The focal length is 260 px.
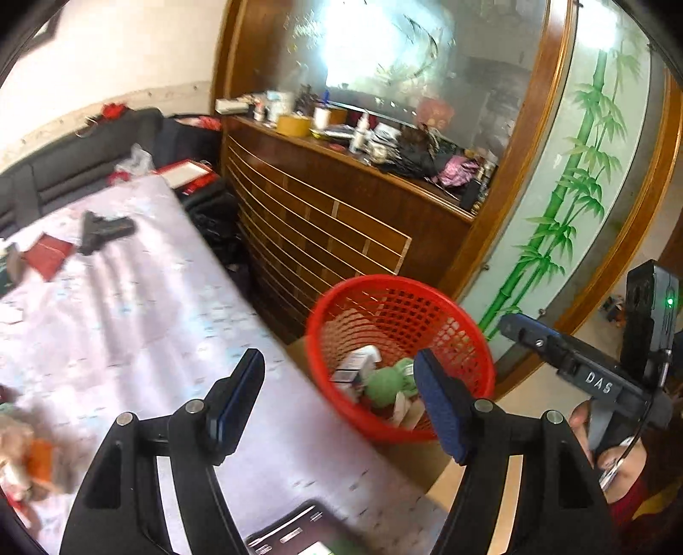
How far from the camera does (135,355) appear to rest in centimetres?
20.6

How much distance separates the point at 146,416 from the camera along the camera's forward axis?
169 millimetres

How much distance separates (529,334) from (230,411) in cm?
19.5

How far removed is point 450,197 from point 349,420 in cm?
45.1

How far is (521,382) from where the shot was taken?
0.456m

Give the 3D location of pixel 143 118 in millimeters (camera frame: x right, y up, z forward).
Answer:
(-1054, 887, 891)

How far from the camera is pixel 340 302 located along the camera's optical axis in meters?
0.300

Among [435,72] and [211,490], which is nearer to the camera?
[211,490]

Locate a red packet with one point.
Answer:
(47, 252)

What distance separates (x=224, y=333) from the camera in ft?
0.835

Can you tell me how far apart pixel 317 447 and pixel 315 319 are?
0.122 meters

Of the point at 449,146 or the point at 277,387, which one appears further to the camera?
the point at 449,146

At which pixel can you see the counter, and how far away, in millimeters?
(141,325), 234 millimeters

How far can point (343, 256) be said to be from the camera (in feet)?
2.293

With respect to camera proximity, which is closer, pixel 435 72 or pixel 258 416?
pixel 258 416

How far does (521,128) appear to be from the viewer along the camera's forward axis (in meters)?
0.302

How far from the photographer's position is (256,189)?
0.854 metres

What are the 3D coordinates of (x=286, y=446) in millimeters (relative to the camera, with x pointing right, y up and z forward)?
(-45, -137, 189)

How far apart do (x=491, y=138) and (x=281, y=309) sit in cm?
93.3
